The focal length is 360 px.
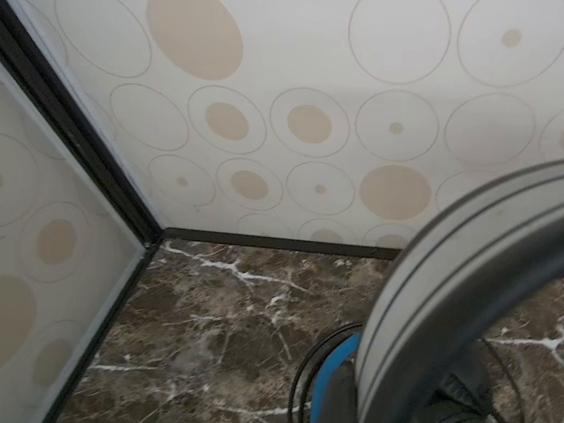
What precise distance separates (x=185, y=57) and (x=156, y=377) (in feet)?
1.248

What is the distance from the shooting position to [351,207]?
557 mm

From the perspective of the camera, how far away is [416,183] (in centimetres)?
48.3

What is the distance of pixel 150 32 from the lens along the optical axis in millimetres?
438

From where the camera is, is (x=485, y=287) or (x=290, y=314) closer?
(x=485, y=287)

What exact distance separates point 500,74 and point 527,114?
0.201 feet

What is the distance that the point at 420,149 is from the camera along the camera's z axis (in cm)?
43.9

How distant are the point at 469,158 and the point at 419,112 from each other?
0.308ft

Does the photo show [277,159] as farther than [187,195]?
No

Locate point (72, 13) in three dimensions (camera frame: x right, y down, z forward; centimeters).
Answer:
(-22.5, -20.7, 45.0)

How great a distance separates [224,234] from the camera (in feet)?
2.215

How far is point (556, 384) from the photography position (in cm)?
39.4

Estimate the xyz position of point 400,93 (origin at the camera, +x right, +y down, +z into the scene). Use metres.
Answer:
(0.135, -0.127, 0.391)

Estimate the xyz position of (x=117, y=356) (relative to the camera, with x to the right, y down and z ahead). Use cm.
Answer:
(-21.3, 18.0, 57.0)

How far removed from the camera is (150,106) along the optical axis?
0.523 metres

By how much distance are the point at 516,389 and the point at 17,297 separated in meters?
0.626

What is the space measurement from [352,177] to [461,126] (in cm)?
16.7

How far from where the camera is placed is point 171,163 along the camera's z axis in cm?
59.6

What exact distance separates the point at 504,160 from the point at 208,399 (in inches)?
18.30

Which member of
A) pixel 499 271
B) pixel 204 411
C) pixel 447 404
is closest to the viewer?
pixel 499 271

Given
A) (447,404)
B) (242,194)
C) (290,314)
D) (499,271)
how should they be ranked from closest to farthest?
(499,271) → (447,404) → (290,314) → (242,194)

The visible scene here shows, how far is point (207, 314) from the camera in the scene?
0.574 m

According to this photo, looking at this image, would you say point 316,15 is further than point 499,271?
Yes
